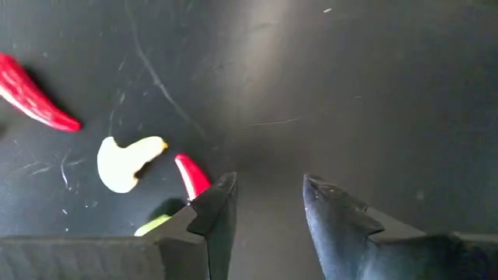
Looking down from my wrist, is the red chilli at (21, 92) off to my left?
yes

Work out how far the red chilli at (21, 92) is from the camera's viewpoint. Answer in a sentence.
The camera sees the red chilli at (21, 92) at a depth of 0.124 meters.

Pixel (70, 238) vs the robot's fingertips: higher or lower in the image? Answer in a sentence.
In the image, pixel (70, 238) appears lower than the robot's fingertips.

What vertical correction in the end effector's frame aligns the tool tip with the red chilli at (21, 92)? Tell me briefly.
Move the gripper 0.036 meters up.

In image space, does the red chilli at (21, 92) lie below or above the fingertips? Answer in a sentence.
The red chilli at (21, 92) appears above the fingertips in the picture.

